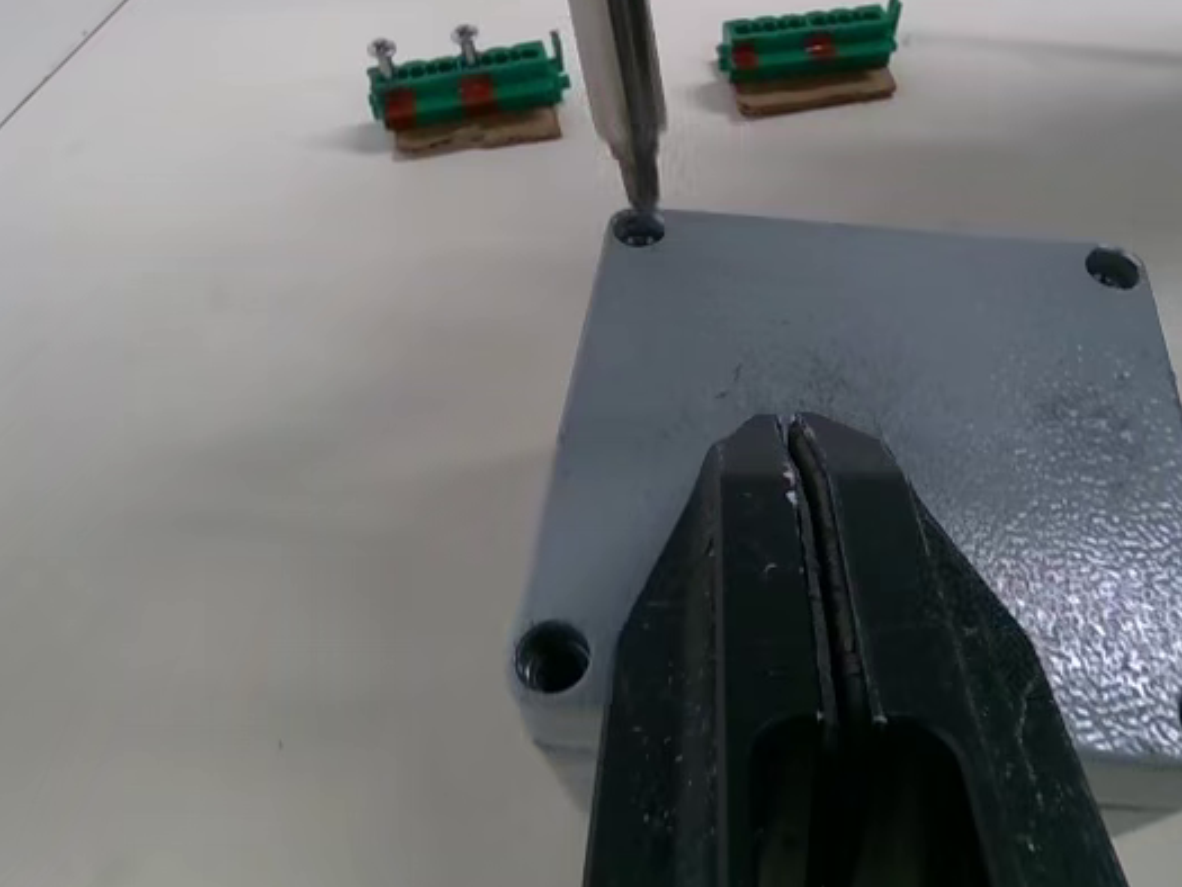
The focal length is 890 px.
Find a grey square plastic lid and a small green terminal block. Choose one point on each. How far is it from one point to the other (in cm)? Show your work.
Grey square plastic lid: pixel (1007, 365), depth ≈ 11.2 cm
Small green terminal block: pixel (843, 39), depth ≈ 22.7 cm
Difference in the image plane ≈ 8.5 cm
Depth difference = 22.7 - 11.2 = 11.5 cm
Straight-line distance = √(difference in the image plane² + depth difference²) = √(8.5² + 11.5²) = 14.3 cm
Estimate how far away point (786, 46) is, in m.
0.226
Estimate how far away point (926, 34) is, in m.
0.254
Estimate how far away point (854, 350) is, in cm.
11.2
